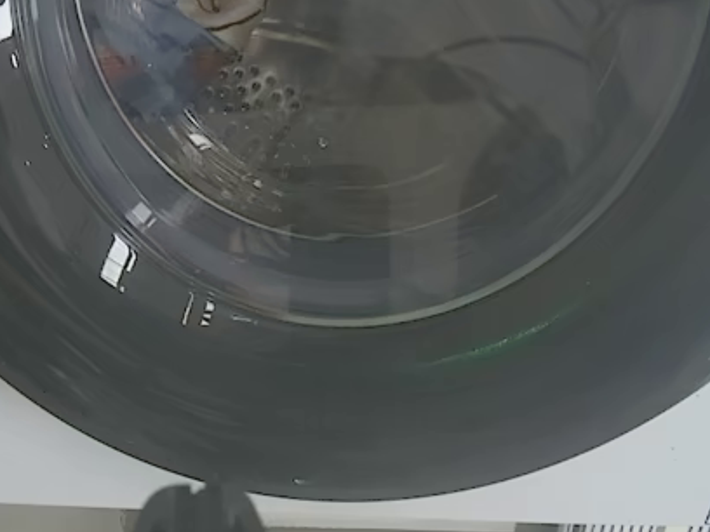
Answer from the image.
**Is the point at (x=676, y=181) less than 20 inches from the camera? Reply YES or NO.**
YES

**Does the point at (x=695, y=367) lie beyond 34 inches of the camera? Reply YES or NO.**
NO

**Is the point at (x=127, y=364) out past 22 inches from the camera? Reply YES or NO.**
NO

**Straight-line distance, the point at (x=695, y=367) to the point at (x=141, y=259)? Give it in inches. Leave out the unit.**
10.4

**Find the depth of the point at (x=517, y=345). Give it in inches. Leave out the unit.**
16.6

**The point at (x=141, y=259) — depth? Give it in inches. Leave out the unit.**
16.7

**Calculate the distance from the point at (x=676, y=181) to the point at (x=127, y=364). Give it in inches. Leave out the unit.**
10.4

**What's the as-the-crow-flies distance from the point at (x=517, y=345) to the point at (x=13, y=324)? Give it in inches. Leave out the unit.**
9.6

